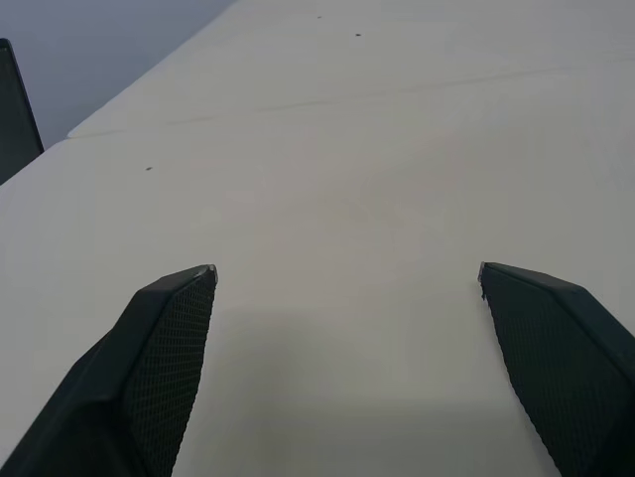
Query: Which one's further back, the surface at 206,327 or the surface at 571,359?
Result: the surface at 206,327
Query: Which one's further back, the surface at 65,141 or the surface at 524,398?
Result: the surface at 65,141
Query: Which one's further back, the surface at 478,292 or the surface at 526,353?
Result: the surface at 478,292
